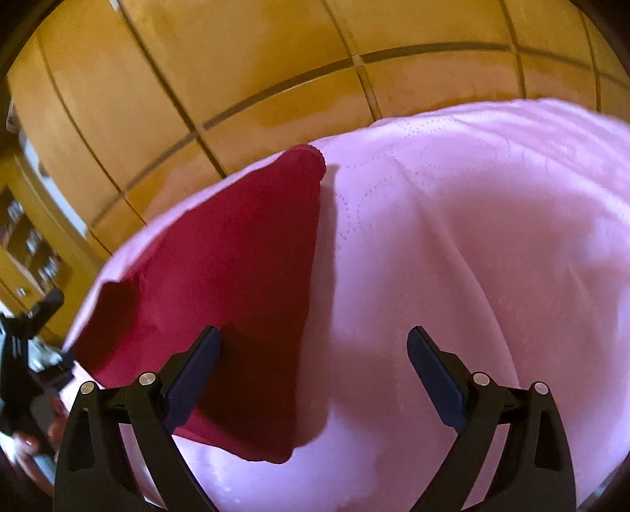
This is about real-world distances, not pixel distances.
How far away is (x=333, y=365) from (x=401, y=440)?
66 millimetres

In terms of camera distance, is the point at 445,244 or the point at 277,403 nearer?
the point at 277,403

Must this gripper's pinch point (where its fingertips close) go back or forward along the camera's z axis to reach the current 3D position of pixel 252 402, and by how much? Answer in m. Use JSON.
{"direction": "back", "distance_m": 0.021}

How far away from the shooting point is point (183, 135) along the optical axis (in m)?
0.463

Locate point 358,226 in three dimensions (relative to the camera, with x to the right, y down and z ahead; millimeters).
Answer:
(39, -35, 222)

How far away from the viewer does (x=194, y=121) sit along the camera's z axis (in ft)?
1.440

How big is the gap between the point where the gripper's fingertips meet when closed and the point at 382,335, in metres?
0.048

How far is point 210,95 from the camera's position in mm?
395

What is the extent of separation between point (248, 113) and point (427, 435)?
570 millimetres

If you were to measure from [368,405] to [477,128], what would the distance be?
1.223ft

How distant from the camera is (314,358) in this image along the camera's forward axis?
0.158 meters

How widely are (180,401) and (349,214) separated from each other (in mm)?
212

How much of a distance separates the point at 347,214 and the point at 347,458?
208 millimetres

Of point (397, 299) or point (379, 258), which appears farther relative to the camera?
point (379, 258)

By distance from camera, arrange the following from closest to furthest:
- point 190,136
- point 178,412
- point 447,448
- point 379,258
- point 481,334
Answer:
point 178,412 < point 447,448 < point 481,334 < point 379,258 < point 190,136

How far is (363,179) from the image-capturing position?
26.7cm

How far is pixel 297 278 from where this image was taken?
167mm

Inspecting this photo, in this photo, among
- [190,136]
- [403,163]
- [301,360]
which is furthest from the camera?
[190,136]

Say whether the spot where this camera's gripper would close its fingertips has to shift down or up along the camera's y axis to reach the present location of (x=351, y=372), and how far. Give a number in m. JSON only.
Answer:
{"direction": "down", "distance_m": 0.031}

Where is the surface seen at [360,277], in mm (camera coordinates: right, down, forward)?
(34, 10, 186)

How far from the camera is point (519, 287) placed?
4.95 inches

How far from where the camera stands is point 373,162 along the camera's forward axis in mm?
288

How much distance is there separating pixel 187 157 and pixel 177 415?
2.004ft

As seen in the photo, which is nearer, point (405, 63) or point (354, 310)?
point (354, 310)

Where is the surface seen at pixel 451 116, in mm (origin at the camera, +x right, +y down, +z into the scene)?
(215, -234, 293)

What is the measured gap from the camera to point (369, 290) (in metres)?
0.176

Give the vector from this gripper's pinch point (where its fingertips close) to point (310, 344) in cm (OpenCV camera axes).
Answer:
(-0.5, 2.0, 3.7)
